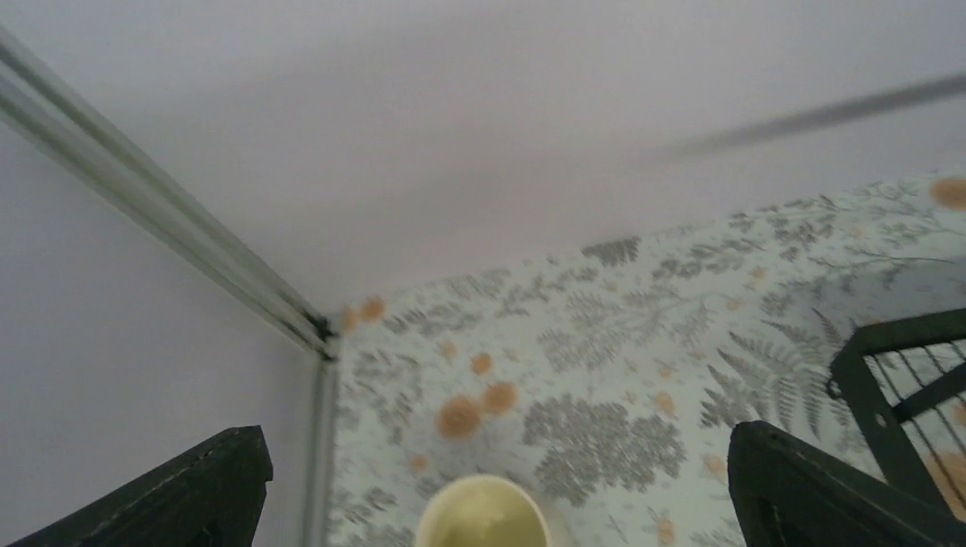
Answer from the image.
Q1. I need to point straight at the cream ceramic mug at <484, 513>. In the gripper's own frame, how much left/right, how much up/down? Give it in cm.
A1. left: 0.5, then down: 24.9

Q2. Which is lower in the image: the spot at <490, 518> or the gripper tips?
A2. the spot at <490, 518>

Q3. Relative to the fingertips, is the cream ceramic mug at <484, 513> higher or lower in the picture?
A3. lower

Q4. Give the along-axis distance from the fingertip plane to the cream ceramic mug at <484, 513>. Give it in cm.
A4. 18.7

